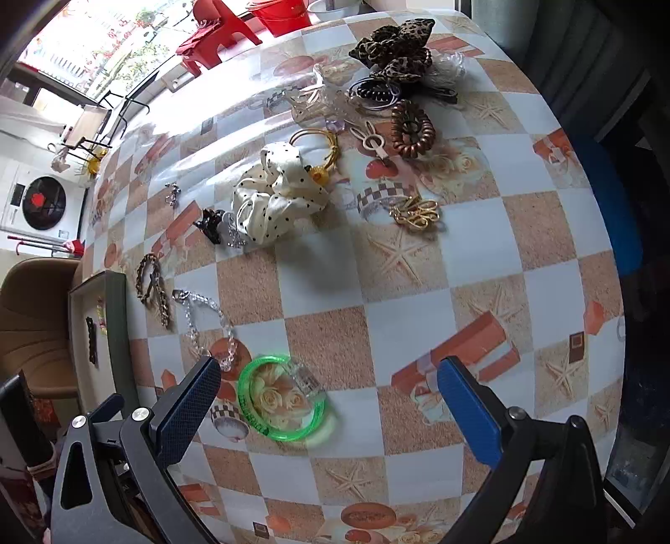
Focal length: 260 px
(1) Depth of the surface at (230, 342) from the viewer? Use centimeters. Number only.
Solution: 21.7
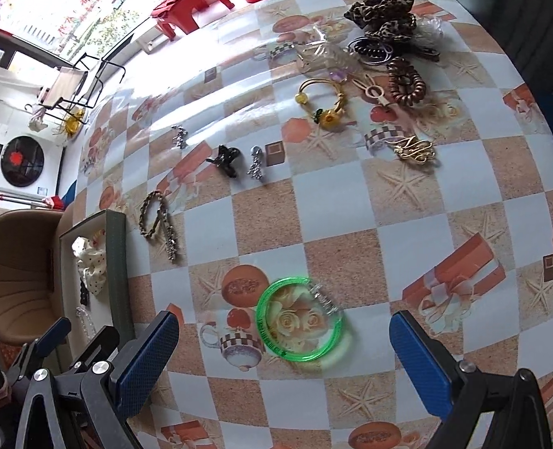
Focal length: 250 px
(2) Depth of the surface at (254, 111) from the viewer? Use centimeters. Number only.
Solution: 26.7
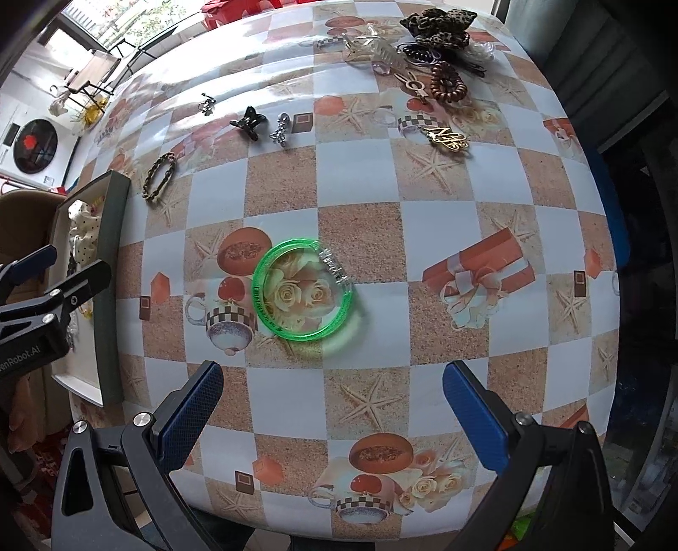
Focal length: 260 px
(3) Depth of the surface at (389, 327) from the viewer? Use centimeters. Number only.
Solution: 19.0
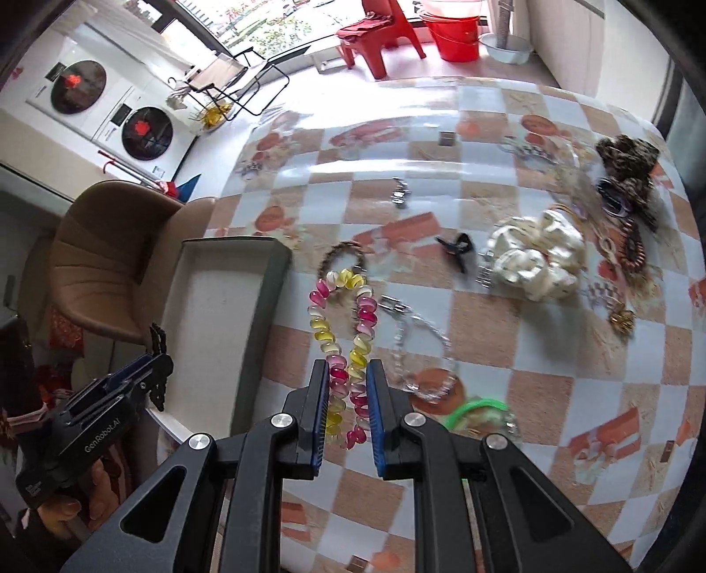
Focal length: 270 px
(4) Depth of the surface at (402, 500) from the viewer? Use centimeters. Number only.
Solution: 20.4
